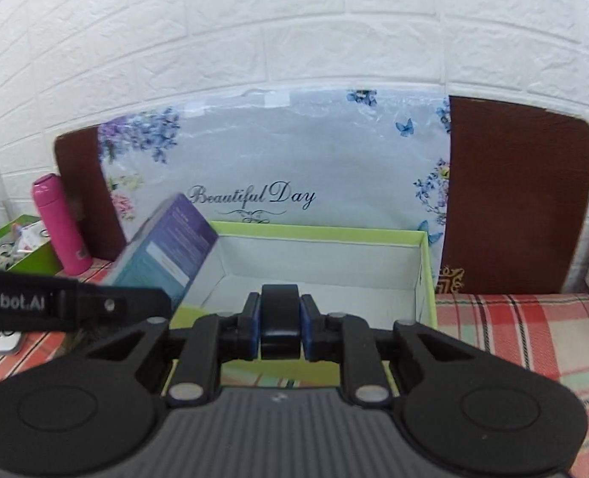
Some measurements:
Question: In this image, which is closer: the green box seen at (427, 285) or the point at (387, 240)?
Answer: the green box seen at (427, 285)

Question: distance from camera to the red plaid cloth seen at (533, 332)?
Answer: 27.8 centimetres

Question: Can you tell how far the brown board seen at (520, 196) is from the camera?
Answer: 29.3 centimetres

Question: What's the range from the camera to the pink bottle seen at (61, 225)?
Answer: 45.4 centimetres

